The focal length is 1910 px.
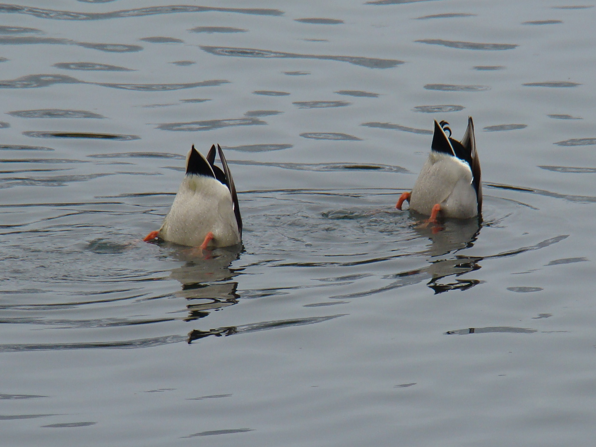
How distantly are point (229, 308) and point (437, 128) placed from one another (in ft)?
16.1

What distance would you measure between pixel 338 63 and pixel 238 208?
420 inches

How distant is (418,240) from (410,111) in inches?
286

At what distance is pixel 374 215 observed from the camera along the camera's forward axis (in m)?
17.2

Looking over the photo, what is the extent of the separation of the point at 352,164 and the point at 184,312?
8163 millimetres

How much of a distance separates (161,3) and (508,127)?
9565mm

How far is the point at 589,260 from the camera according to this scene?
14.5 metres

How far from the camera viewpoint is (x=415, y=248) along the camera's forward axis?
15.4m

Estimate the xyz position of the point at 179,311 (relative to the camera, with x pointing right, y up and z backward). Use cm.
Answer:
(-76, -56, -1224)

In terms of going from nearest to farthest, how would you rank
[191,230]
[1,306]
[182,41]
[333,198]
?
[1,306] < [191,230] < [333,198] < [182,41]

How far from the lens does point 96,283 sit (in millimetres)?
13148

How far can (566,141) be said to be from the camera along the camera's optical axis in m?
21.3

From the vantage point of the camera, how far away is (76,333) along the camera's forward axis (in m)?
11.4

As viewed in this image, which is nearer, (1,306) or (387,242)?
(1,306)

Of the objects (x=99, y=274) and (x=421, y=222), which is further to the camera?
(x=421, y=222)

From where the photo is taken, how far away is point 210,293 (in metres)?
13.1

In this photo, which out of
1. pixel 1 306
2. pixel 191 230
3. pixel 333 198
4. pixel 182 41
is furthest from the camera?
pixel 182 41

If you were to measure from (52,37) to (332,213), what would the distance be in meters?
11.1

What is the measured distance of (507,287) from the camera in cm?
1330

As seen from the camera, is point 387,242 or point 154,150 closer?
point 387,242

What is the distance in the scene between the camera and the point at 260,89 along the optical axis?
2416 cm

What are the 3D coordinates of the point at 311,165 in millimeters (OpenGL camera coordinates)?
(136, 604, -20000)

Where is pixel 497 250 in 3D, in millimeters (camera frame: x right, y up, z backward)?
(1579, -212, -15157)
